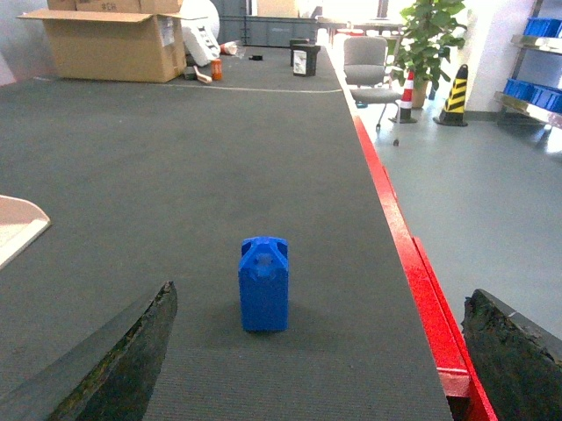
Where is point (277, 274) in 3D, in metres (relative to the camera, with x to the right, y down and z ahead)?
(-0.009, 0.052, 0.315)

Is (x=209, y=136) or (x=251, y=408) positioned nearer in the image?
(x=251, y=408)

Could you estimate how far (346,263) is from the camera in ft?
1.480

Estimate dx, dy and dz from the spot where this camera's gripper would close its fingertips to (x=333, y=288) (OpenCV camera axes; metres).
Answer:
(0.045, 0.060, 0.306)

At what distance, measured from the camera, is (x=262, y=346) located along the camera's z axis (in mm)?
334

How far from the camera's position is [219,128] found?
3.087 feet

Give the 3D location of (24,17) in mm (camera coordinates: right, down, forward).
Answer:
(-948, -722, 1268)

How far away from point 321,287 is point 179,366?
17.5 centimetres

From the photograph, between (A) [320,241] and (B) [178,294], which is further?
(A) [320,241]

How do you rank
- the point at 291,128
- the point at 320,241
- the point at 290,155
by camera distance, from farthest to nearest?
1. the point at 291,128
2. the point at 290,155
3. the point at 320,241

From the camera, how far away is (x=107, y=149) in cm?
78.8

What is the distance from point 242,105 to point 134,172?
555 mm

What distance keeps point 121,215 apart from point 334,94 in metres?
1.004

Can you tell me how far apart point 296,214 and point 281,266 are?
25.2 centimetres

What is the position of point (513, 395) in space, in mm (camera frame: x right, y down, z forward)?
(53, 42, 81)

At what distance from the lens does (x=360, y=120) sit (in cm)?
103.4

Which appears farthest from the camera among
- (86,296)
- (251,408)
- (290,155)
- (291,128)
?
(291,128)

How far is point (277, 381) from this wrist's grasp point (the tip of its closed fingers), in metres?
0.236

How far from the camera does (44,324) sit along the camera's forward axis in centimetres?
35.5

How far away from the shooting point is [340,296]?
0.397 meters

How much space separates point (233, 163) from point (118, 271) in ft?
1.220

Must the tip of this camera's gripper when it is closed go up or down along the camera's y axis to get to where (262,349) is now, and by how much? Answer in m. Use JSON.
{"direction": "down", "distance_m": 0.102}

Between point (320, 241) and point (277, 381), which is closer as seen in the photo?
point (277, 381)

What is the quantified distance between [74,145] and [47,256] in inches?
17.70

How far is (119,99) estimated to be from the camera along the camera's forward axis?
3.878ft

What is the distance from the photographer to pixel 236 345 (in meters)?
0.335

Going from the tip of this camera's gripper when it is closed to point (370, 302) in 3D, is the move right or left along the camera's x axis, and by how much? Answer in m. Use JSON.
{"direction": "right", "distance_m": 0.083}
